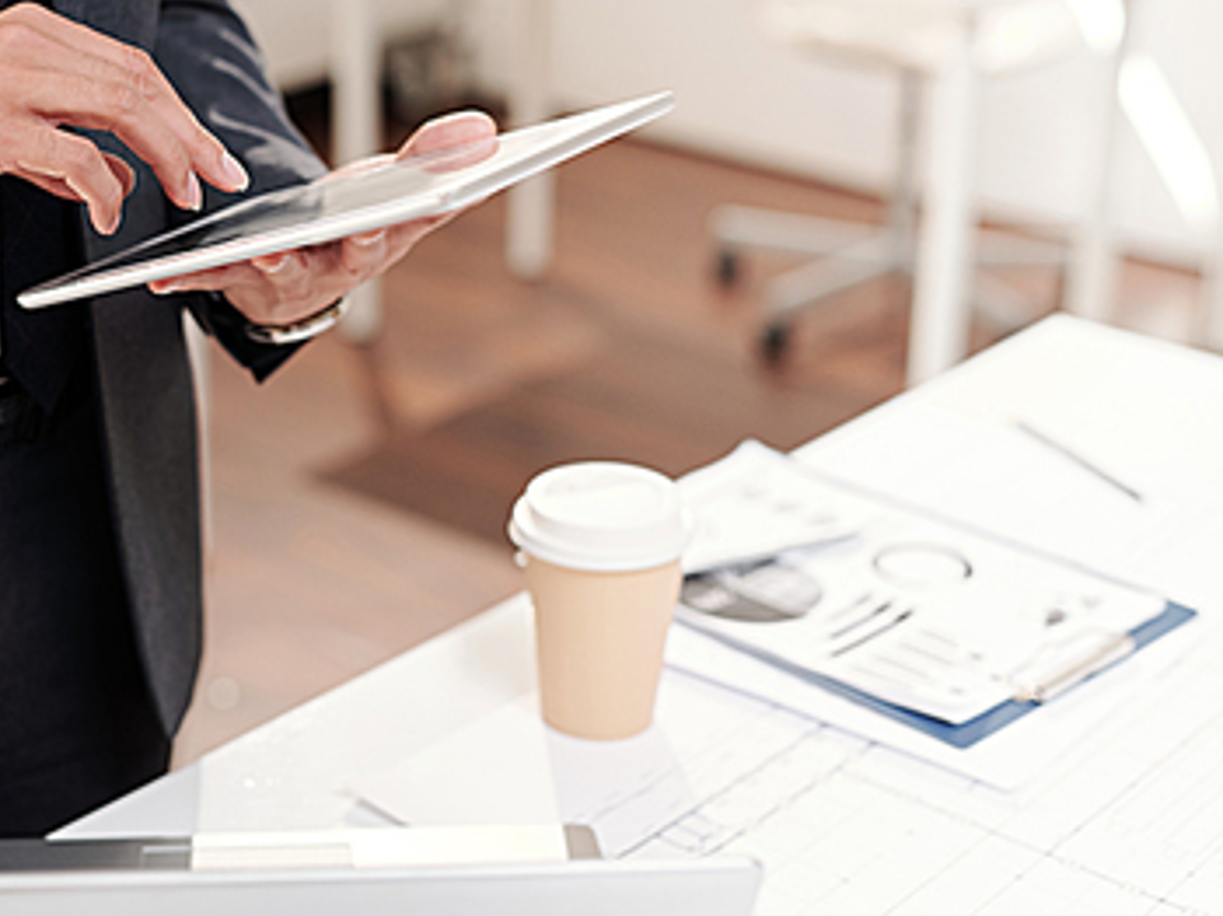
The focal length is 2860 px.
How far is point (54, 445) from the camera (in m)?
1.38
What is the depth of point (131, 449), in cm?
137.3
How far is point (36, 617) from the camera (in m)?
1.39
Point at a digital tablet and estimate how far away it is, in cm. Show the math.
Location: (347, 204)
Endpoints: (26, 302), (669, 106)
Size in the image = √((669 − 26)² + (302 − 106)²) = 672 px
Real size ≈ 26.7 cm
Distance = focal length × real size / size in the image = 2860 × 26.7 / 672 = 113.6 cm
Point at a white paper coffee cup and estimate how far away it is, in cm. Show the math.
Location: (599, 592)
Endpoints: (599, 735), (602, 463)
Size in the image = √((602 − 599)² + (735 − 463)²) = 272 px
Real size ≈ 12.0 cm
Distance = focal length × real size / size in the image = 2860 × 12.0 / 272 = 126.2 cm
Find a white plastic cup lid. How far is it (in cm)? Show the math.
Location: (599, 519)
Endpoints: (515, 515), (686, 522)
Size in the image = √((686 − 515)² + (522 − 515)²) = 171 px
Real size ≈ 7.5 cm
Distance = focal length × real size / size in the image = 2860 × 7.5 / 171 = 125.4 cm
